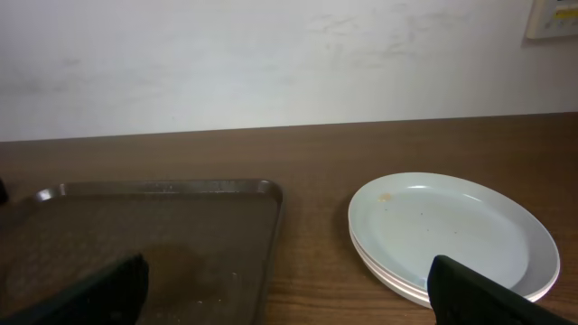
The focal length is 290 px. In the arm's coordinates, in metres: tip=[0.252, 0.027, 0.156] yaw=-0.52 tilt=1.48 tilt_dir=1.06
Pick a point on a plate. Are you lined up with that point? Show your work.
Plate: at (424, 216)
Where the gripper would land if it went straight down: below the picture
Error right in the picture ≈ 0.143 m
Error up in the picture ≈ 0.199 m
Picture right, in the arm's axes = (cos(yaw), sin(yaw)) = (cos(-0.52), sin(-0.52)) = (0.868, -0.497)
Picture up, in the arm's axes = (-sin(yaw), cos(yaw)) = (0.497, 0.868)
Move = error right · picture right + error up · picture up = 0.143 · (0.868, -0.497) + 0.199 · (0.497, 0.868) = (0.223, 0.102) m
New position = tip + move = (0.252, 0.027) + (0.223, 0.102) = (0.475, 0.129) m
Length of the move = √(0.223² + 0.102²) = 0.245 m
Lined up (within 0.02 m)? 0.245 ≥ 0.02, so no
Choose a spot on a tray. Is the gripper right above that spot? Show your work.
Tray: at (200, 225)
Where the gripper would land if it went straight down: below the picture
Error right in the picture ≈ -0.132 m
Error up in the picture ≈ 0.220 m
Picture right, in the arm's axes = (cos(yaw), sin(yaw)) = (cos(-0.52), sin(-0.52)) = (0.868, -0.497)
Picture up, in the arm's axes = (-sin(yaw), cos(yaw)) = (0.497, 0.868)
Move = error right · picture right + error up · picture up = -0.132 · (0.868, -0.497) + 0.220 · (0.497, 0.868) = (-0.005, 0.257) m
New position = tip + move = (0.252, 0.027) + (-0.005, 0.257) = (0.247, 0.284) m
Length of the move = √((-0.005)² + 0.257²) = 0.257 m
Lined up (within 0.02 m)? 0.257 ≥ 0.02, so no
